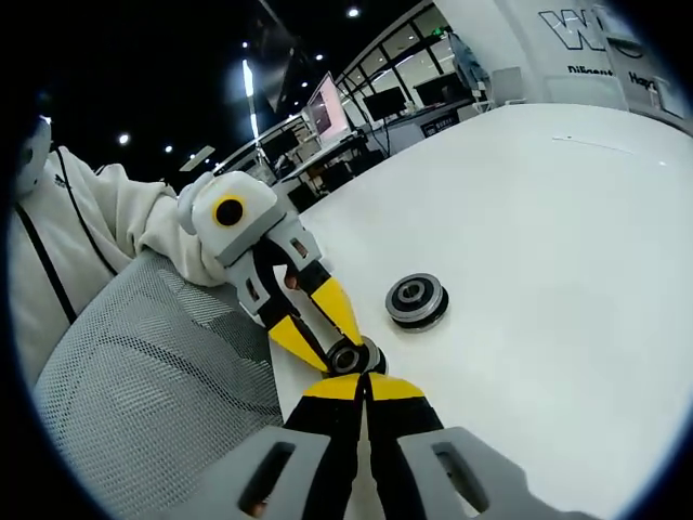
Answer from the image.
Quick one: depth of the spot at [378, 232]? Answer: around 30.0 centimeters
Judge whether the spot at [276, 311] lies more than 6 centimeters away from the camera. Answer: yes
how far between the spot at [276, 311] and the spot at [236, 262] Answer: around 6.2 centimeters
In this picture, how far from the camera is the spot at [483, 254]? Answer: around 17.5 centimeters
